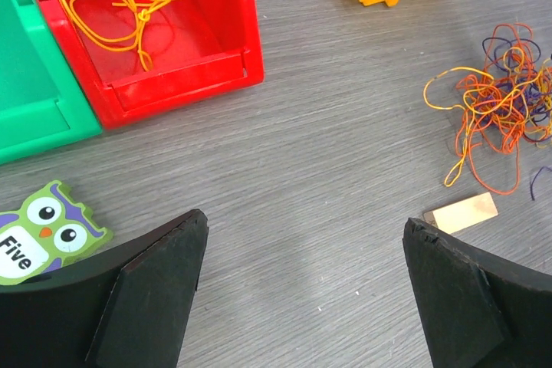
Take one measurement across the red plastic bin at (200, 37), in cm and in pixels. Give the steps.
Physical span ≈ 12.2 cm
Edges: (70, 64), (262, 64)
Apparent span = 262 - 70 = 192 px
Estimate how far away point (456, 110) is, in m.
0.360
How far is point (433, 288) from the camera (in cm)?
11.5
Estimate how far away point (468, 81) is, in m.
0.378
